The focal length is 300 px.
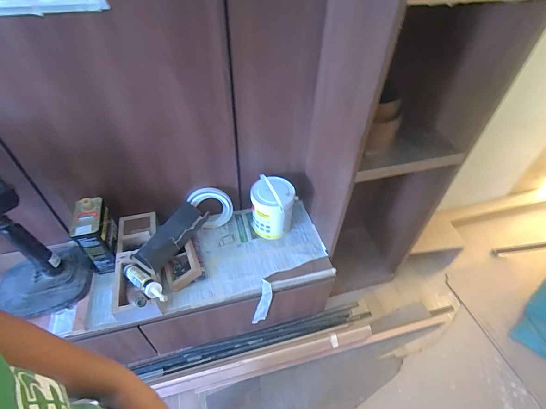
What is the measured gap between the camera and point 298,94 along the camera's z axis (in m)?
1.114

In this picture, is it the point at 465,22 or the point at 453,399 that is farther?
the point at 453,399

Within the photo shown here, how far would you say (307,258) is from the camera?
47.47 inches

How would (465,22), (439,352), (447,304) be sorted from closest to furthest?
(465,22) < (439,352) < (447,304)

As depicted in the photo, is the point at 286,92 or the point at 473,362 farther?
the point at 473,362

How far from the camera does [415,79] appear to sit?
984 mm

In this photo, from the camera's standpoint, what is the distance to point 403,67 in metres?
0.967

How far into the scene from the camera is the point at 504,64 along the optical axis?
83.7cm

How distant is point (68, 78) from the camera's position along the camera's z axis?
3.347 feet

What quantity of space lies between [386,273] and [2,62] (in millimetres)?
1665

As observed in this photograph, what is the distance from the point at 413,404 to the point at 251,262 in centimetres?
85.2

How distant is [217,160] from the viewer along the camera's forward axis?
1.347m

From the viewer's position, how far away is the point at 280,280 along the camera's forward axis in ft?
3.763

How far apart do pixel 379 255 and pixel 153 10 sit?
4.474ft

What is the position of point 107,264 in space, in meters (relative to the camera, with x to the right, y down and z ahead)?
(-0.620, 0.225, 1.133)

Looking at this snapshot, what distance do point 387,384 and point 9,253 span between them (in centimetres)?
161.3

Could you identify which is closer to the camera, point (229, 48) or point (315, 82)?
point (229, 48)

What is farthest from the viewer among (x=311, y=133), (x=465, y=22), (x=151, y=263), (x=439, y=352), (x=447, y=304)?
(x=447, y=304)

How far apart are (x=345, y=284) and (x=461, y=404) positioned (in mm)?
622

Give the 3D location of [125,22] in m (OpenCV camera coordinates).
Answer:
(-0.431, -0.530, 0.882)

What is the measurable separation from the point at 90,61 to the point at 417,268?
169.8 cm

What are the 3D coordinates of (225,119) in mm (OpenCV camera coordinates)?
(-190, -342, 1209)

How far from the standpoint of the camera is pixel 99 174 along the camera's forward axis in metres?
1.216
